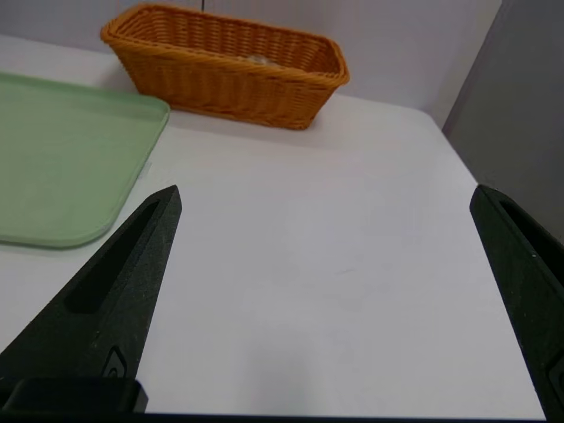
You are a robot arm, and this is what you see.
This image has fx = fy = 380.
pixel [65, 198] distance from lens (millimeters) = 323
straight-line distance pixel [329, 274] to pixel [212, 22] (millimeters) = 433
real distance pixel [9, 48] to pixel [455, 249] (millimeters) = 648
spatial distance pixel [267, 375] to pixel [65, 198] (millimeters) = 224
sensor-to-pixel [267, 375] distance (millimeters) = 236
range to pixel [221, 306] (millimeters) = 270
proximity winner pixel [329, 274] vs pixel [212, 22] = pixel [329, 274]
pixel [9, 48] camera depth (millimeters) = 551
